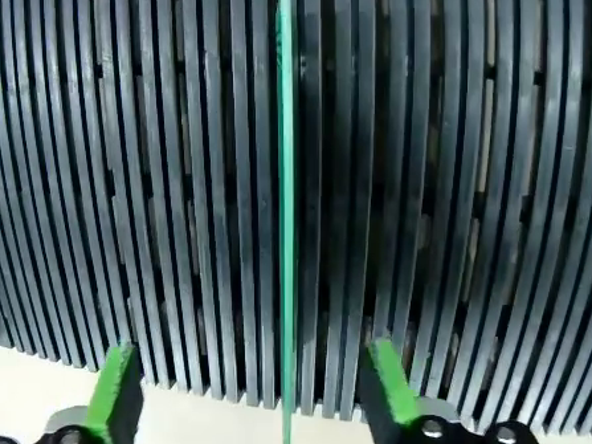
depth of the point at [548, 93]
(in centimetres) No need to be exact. Around 13 cm.
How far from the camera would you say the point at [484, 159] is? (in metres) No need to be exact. Maybe 0.14 m.
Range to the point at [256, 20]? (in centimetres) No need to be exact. I'd estimate 14 cm.
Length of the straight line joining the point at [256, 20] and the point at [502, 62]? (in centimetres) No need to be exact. approx 7 cm
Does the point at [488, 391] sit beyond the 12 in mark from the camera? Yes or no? no
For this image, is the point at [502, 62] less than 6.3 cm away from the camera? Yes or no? no
